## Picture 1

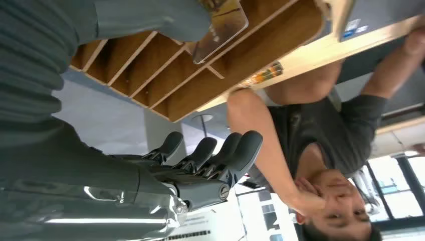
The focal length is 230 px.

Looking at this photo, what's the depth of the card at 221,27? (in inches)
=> 6.2
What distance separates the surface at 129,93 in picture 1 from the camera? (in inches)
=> 9.9
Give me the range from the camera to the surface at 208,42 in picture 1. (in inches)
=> 6.6
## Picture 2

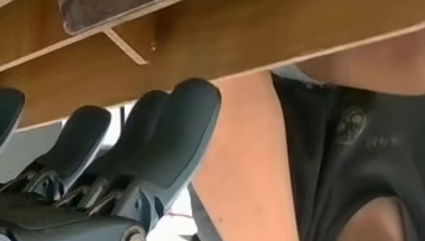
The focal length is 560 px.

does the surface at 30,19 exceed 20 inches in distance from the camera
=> nope
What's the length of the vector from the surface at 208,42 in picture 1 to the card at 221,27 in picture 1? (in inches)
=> 0.6
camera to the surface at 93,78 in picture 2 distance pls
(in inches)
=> 8.1
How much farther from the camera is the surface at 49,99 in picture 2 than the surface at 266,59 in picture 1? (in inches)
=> 1.3
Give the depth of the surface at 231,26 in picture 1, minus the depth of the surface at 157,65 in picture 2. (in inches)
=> -1.4
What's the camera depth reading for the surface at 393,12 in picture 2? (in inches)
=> 5.7
